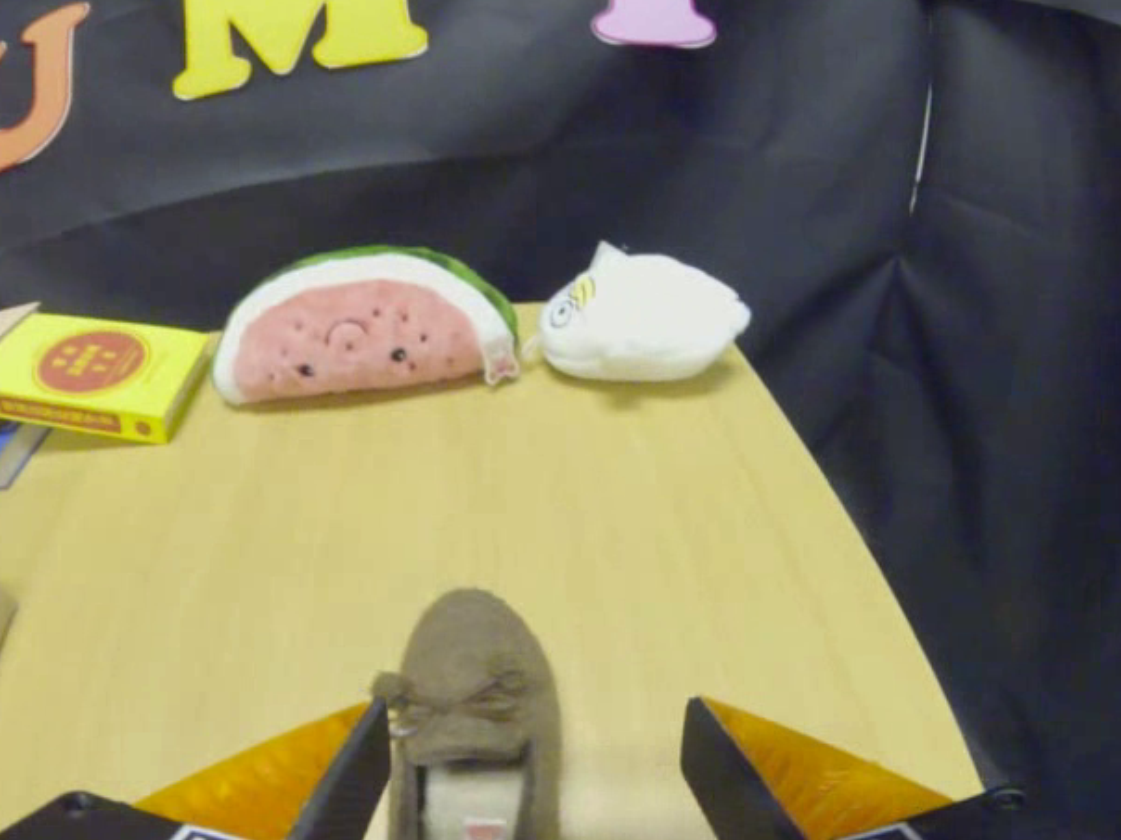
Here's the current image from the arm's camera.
<question>So the gripper opens to 30 cm. Is the white plush seen at (643, 314) too wide for it?</question>
<answer>No</answer>
<question>If the watermelon plush seen at (366, 325) were picked up and set down at the white plush seen at (643, 314), which way would it have moved across the image: left or right?</question>
<answer>Right</answer>
